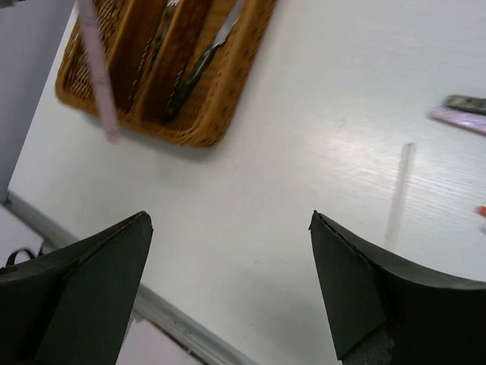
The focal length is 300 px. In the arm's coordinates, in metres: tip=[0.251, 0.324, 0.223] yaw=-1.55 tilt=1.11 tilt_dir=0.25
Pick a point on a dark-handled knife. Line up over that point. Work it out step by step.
Dark-handled knife: pixel (181, 95)
Spot straight below the gripper: (313, 230)
Offset right in the picture ≈ -0.167 m
Offset up in the picture ≈ 0.184 m
Picture right, in the arm's axes = (cos(yaw), sin(yaw)) = (cos(-1.55), sin(-1.55)) = (0.021, -1.000)
Picture up, in the arm's axes = (-sin(yaw), cos(yaw)) = (1.000, 0.021)
Move = offset right × picture right + offset up × picture up = -0.167 × (0.021, -1.000) + 0.184 × (1.000, 0.021) = (0.180, 0.171) m
Goal = tip + move = (0.251, 0.324) + (0.180, 0.171) = (0.431, 0.495) m
Length of the move = √(0.180² + 0.171²) = 0.248 m
Lined up already (within 0.02 m)? 0.248 ≥ 0.02, so no
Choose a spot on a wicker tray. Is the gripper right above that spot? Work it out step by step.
Wicker tray: pixel (129, 22)
Spot straight below the gripper: (313, 230)
Offset right in the picture ≈ -0.233 m
Offset up in the picture ≈ 0.290 m
Picture right, in the arm's axes = (cos(yaw), sin(yaw)) = (cos(-1.55), sin(-1.55)) = (0.021, -1.000)
Picture up, in the arm's axes = (-sin(yaw), cos(yaw)) = (1.000, 0.021)
Move = offset right × picture right + offset up × picture up = -0.233 × (0.021, -1.000) + 0.290 × (1.000, 0.021) = (0.285, 0.239) m
Goal = tip + move = (0.251, 0.324) + (0.285, 0.239) = (0.536, 0.563) m
Length of the move = √(0.285² + 0.239²) = 0.372 m
Lined up (within 0.02 m)? 0.372 ≥ 0.02, so no
